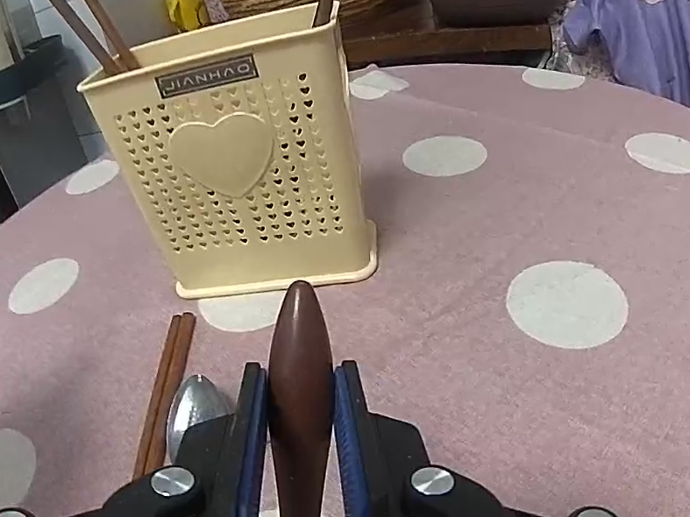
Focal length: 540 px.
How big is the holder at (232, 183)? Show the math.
Actual size ≈ 16.7 cm
Opposite edges: (205, 28), (249, 292)
Size in the image = sqrt((249 - 205)^2 + (292 - 28)^2) = 268 px
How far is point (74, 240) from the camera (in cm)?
45.8
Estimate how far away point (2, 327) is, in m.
0.372
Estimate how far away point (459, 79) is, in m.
0.559
